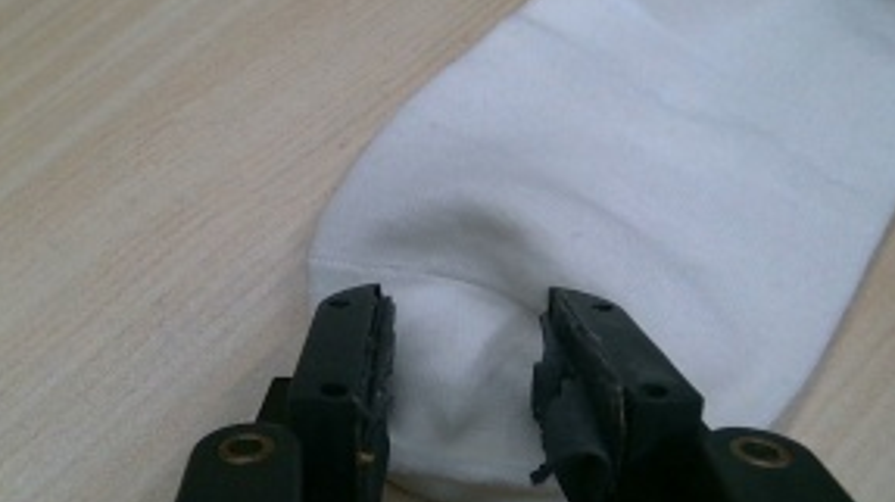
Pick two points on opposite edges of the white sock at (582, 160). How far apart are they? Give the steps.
Actual size ≈ 8.3 cm
Endpoints: (444, 72), (836, 322)
Size in the image = √((836 − 444)² + (322 − 72)²) = 465 px
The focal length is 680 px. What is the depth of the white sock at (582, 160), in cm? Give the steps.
Distance from the camera = focal length × actual size ÷ size in the image = 680 × 8.3 ÷ 465 = 12.1 cm
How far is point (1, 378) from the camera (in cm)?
11.2
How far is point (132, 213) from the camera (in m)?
0.125
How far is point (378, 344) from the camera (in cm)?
9.1
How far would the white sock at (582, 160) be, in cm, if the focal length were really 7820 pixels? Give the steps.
Distance from the camera = focal length × actual size ÷ size in the image = 7820 × 8.3 ÷ 465 = 139.6 cm
